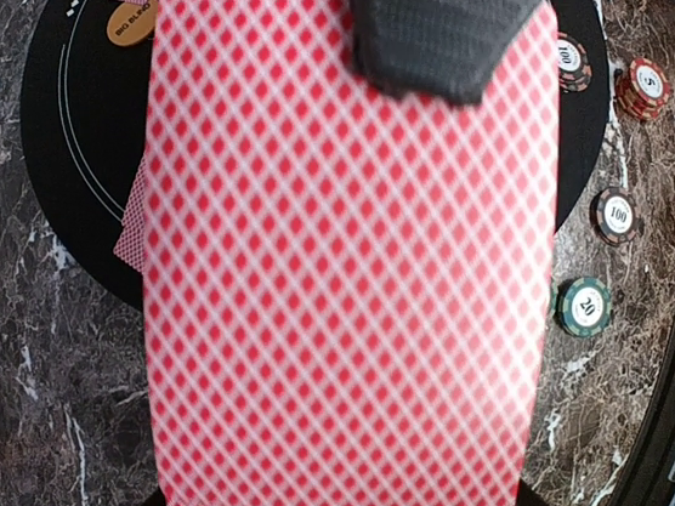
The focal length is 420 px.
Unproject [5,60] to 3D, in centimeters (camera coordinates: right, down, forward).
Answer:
(-31.1, -18.3, 27.5)

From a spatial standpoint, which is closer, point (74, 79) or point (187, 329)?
point (187, 329)

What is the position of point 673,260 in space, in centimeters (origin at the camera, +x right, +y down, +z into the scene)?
(25.8, 0.5, 24.8)

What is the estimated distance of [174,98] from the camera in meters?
0.06

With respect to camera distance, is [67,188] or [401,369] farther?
[67,188]

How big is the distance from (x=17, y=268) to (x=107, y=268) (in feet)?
0.31

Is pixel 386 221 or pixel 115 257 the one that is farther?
pixel 115 257

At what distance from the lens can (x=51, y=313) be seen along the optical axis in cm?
26.0

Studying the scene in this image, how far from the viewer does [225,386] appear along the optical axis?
0.06 m

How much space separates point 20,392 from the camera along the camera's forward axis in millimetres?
258

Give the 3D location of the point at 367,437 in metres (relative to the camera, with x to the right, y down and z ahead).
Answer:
(0.005, 0.029, 0.060)

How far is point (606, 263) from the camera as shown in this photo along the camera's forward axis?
250 mm

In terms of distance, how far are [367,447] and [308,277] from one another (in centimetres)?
2.8

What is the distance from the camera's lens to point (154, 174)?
0.06m

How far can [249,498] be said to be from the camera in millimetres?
61

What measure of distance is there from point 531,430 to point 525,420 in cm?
23.1

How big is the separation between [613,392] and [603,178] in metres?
0.15

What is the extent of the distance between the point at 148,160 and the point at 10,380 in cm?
33.6

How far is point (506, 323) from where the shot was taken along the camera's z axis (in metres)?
0.06

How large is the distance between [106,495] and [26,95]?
33.7 centimetres

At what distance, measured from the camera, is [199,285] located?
60 mm
